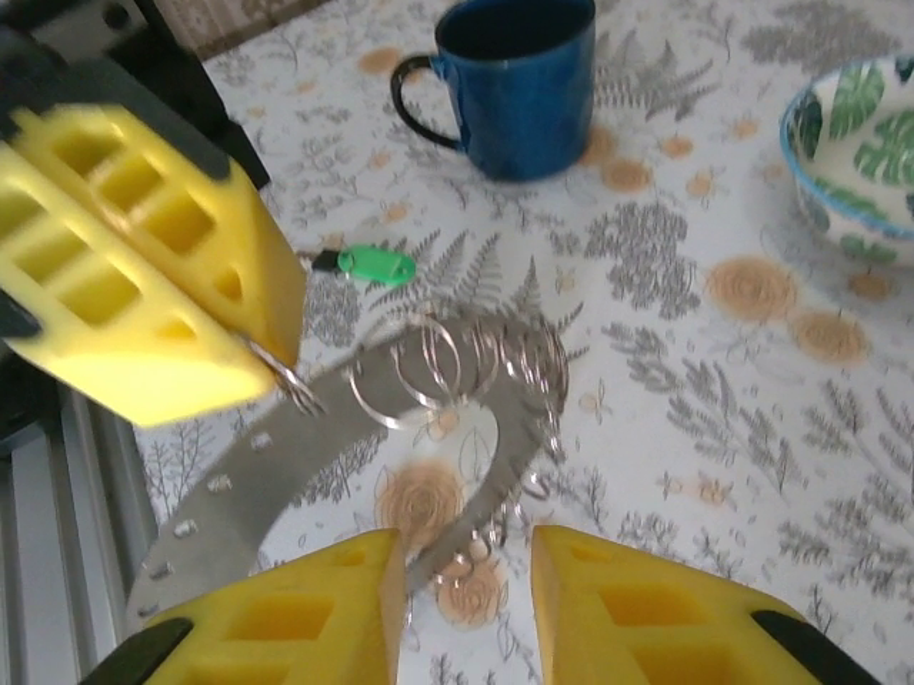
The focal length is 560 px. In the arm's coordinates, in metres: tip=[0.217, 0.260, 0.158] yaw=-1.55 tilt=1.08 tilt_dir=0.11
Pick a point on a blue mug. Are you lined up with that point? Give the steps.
Blue mug: at (514, 79)
Spot straight below the gripper: (533, 660)
Gap right in the picture ≈ 0.020 m, ignoring height (the point only appears left of the landing spot because of the viewpoint)
Gap up in the picture ≈ 0.253 m
Picture right, in the arm's axes = (cos(yaw), sin(yaw)) = (cos(-1.55), sin(-1.55)) = (0.021, -1.000)
Picture up, in the arm's axes = (-sin(yaw), cos(yaw)) = (1.000, 0.021)
Move = gap right × picture right + gap up × picture up = 0.020 × (0.021, -1.000) + 0.253 × (1.000, 0.021) = (0.253, -0.015) m
New position = tip + move = (0.217, 0.260) + (0.253, -0.015) = (0.470, 0.245) m
Length of the move = √(0.253² + (-0.015)²) = 0.253 m
Lined up (within 0.02 m)? 0.253 ≥ 0.02, so no
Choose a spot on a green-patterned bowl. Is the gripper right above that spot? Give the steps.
Green-patterned bowl: at (857, 143)
Spot straight below the gripper: (533, 660)
Gap right in the picture ≈ 0.196 m
Gap up in the picture ≈ 0.228 m
Picture right, in the arm's axes = (cos(yaw), sin(yaw)) = (cos(-1.55), sin(-1.55)) = (0.021, -1.000)
Picture up, in the arm's axes = (-sin(yaw), cos(yaw)) = (1.000, 0.021)
Move = gap right × picture right + gap up × picture up = 0.196 × (0.021, -1.000) + 0.228 × (1.000, 0.021) = (0.232, -0.191) m
New position = tip + move = (0.217, 0.260) + (0.232, -0.191) = (0.449, 0.069) m
Length of the move = √(0.232² + (-0.191)²) = 0.301 m
Lined up (within 0.02 m)? 0.301 ≥ 0.02, so no
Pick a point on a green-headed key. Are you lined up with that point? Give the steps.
Green-headed key: at (373, 264)
Spot straight below the gripper: (533, 660)
Gap right in the picture ≈ -0.075 m
Gap up in the picture ≈ 0.207 m
Picture right, in the arm's axes = (cos(yaw), sin(yaw)) = (cos(-1.55), sin(-1.55)) = (0.021, -1.000)
Picture up, in the arm's axes = (-sin(yaw), cos(yaw)) = (1.000, 0.021)
Move = gap right × picture right + gap up × picture up = -0.075 × (0.021, -1.000) + 0.207 × (1.000, 0.021) = (0.205, 0.079) m
New position = tip + move = (0.217, 0.260) + (0.205, 0.079) = (0.422, 0.339) m
Length of the move = √(0.205² + 0.079²) = 0.220 m
Lined up (within 0.02 m)? 0.220 ≥ 0.02, so no
